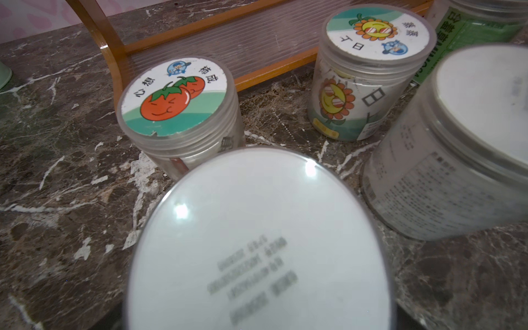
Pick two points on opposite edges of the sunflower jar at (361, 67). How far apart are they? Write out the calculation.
Physical span ≈ 8.0 cm
Edge pixels: (319, 39), (400, 94)
Apparent span = √((400 - 319)² + (94 - 39)²) = 98 px
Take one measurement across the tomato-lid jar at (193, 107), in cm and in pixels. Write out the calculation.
Physical span ≈ 7.4 cm
Edge pixels: (132, 140), (235, 86)
Apparent span = √((235 - 132)² + (140 - 86)²) = 116 px
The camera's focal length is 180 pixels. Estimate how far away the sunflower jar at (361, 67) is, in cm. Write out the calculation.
Depth = focal length × physical span / apparent span = 180 × 8.0 / 98 = 14.7 cm
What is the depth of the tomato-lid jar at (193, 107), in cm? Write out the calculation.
Depth = focal length × physical span / apparent span = 180 × 7.4 / 116 = 11.5 cm
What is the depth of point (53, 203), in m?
0.20
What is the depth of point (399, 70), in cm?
13.3
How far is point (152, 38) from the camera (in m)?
0.30
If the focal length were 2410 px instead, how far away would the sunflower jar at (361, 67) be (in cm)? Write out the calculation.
Depth = focal length × physical span / apparent span = 2410 × 8.0 / 98 = 196.7 cm
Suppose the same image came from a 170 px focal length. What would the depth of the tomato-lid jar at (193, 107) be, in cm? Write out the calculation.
Depth = focal length × physical span / apparent span = 170 × 7.4 / 116 = 10.8 cm
